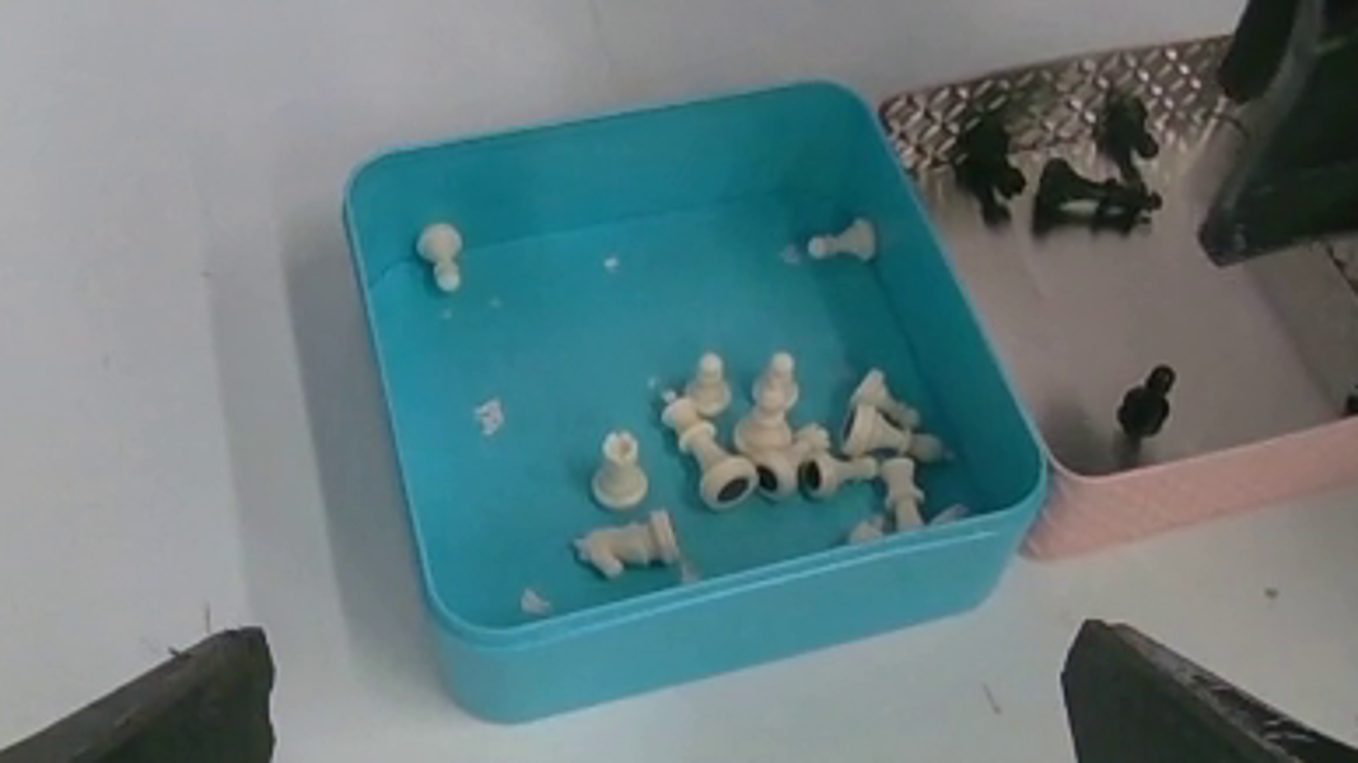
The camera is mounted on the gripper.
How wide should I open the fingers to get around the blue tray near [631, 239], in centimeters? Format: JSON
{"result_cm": 19.3}
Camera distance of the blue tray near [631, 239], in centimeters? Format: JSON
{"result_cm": 50.5}
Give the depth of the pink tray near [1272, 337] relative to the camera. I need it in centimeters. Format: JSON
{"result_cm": 49.7}
